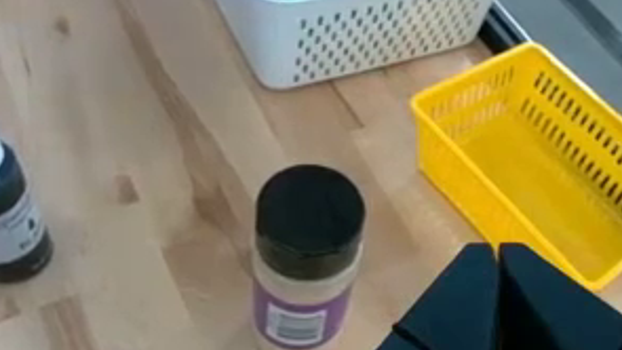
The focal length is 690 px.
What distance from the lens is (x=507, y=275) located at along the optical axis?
0.294 feet

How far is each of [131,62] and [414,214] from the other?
21.2cm

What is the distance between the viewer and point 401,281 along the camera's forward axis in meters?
0.388

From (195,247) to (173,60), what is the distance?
0.147m

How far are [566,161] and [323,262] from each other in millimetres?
233

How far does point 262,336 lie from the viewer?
345 millimetres

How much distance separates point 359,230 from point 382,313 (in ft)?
0.372

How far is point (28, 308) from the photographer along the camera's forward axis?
1.216 ft

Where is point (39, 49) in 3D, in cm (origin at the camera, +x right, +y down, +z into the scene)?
(-17.0, -8.1, 47.8)

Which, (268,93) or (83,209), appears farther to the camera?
(268,93)

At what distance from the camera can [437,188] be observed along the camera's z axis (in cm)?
42.8

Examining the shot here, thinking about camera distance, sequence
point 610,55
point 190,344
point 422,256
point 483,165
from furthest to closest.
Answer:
point 610,55 → point 483,165 → point 422,256 → point 190,344

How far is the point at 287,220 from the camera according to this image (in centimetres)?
27.8

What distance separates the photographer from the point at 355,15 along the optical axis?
1.387 feet

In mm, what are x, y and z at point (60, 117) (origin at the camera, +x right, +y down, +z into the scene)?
(-147, -35, 447)

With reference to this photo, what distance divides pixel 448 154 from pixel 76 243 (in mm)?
205

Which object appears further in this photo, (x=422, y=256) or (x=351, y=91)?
(x=351, y=91)

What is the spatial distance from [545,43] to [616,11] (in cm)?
30.6

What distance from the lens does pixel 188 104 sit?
0.459 m

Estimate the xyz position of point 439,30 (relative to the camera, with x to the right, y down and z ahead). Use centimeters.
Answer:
(9.0, -10.1, 47.0)

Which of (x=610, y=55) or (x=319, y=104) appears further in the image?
(x=610, y=55)

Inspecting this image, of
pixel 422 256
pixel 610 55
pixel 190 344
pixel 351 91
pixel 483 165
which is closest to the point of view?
pixel 190 344

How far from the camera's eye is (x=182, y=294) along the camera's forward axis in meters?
0.379
